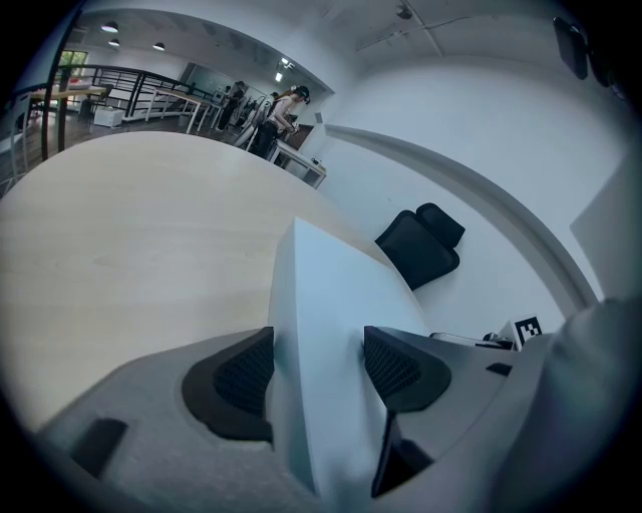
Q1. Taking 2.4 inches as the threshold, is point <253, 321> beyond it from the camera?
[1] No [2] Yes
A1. [2]

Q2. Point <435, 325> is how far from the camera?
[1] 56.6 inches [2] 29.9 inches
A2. [2]

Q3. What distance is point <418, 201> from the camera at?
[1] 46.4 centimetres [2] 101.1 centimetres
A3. [2]

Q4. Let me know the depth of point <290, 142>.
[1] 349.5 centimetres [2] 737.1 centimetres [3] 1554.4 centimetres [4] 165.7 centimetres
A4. [1]

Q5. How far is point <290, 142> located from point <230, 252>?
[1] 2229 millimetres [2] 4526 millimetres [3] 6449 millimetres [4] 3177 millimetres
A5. [2]

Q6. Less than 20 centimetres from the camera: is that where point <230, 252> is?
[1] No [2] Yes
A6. [2]

